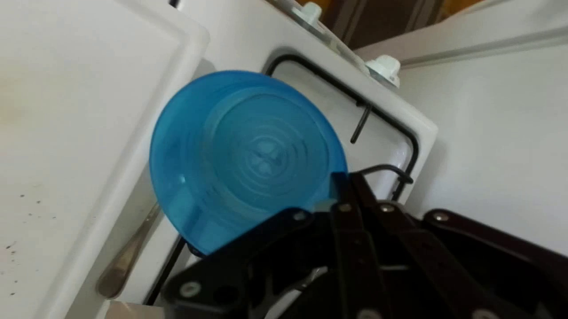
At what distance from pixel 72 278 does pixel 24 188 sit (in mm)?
82

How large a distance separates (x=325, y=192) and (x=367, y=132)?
0.783ft

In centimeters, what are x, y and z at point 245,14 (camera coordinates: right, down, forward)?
(-4.1, -14.8, 32.8)

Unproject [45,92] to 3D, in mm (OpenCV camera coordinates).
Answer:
(-182, -51, 246)

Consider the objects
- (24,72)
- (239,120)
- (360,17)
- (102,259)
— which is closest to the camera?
(239,120)

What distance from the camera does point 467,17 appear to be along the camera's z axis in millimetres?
539

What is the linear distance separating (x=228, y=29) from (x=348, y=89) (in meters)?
0.150

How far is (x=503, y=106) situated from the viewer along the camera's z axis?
0.420m

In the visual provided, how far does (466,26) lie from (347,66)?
294mm

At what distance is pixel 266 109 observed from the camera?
191mm

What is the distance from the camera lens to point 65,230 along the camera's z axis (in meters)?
0.264

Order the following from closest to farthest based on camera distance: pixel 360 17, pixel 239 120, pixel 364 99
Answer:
1. pixel 239 120
2. pixel 364 99
3. pixel 360 17

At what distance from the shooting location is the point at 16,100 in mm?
240

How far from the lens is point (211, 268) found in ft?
0.304

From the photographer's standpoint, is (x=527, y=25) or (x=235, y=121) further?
(x=527, y=25)

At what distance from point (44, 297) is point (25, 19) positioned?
217mm

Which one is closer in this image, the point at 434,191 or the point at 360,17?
the point at 434,191

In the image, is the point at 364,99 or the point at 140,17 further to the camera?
the point at 364,99

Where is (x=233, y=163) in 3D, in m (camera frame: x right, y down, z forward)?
(-0.033, 0.002, 0.205)

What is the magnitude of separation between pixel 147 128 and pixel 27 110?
0.084 m

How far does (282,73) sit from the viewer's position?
35.9cm

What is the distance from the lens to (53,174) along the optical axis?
0.256 meters

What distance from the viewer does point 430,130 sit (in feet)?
1.414
